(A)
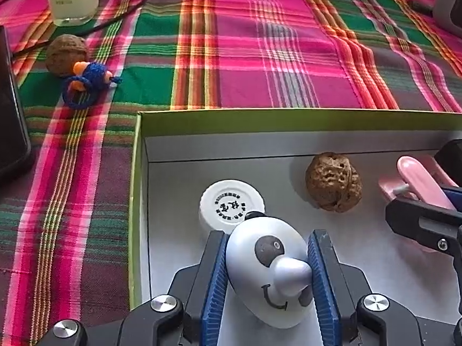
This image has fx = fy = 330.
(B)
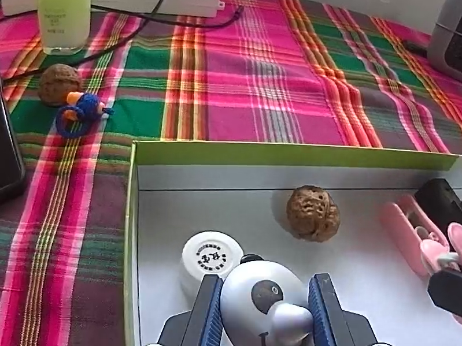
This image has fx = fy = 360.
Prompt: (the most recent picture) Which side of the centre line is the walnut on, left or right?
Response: Right

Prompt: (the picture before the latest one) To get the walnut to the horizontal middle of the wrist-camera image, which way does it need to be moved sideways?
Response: Left

